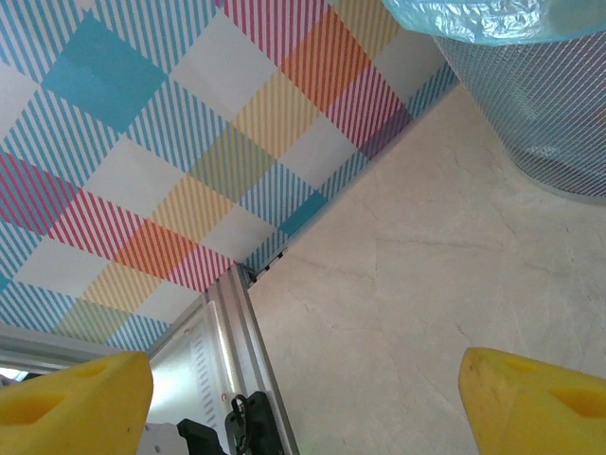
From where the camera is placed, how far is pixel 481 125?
1.343 feet

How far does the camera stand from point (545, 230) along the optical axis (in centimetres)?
32.2

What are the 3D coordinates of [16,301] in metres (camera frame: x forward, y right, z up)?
(0.515, -0.394, -0.102)

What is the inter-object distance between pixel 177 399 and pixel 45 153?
38.6cm

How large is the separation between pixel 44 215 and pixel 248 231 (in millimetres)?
266

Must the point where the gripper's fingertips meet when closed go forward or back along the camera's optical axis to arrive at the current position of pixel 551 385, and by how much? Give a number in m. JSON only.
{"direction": "back", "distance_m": 0.023}

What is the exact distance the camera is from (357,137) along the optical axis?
0.534 metres

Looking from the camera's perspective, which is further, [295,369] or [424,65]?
[424,65]

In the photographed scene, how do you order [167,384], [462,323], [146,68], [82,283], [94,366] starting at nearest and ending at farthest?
[94,366] → [462,323] → [146,68] → [82,283] → [167,384]

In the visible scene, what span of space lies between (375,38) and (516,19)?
333 mm

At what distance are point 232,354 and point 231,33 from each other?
15.85 inches

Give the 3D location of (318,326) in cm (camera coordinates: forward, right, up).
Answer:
(44.1, 2.4, -11.6)

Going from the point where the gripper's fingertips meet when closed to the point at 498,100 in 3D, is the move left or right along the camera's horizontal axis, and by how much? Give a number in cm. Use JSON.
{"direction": "right", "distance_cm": 13.4}

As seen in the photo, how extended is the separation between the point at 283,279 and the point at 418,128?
26.5cm

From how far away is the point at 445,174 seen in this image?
41.3 cm

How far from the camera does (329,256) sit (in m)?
0.478

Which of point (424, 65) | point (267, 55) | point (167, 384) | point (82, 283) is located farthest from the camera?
point (167, 384)

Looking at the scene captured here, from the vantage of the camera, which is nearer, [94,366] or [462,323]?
[94,366]

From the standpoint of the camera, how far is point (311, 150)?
522 mm

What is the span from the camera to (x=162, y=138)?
0.441 metres

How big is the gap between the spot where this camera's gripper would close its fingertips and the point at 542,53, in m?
0.209

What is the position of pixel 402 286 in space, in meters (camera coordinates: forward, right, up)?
(0.390, 0.110, -0.061)

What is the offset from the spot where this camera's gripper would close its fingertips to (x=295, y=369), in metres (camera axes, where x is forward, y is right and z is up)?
(0.344, -0.005, -0.130)

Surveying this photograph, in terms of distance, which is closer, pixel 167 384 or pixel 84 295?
pixel 84 295

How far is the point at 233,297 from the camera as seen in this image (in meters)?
0.572

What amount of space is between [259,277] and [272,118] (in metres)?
0.238

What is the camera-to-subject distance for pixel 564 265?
302 mm
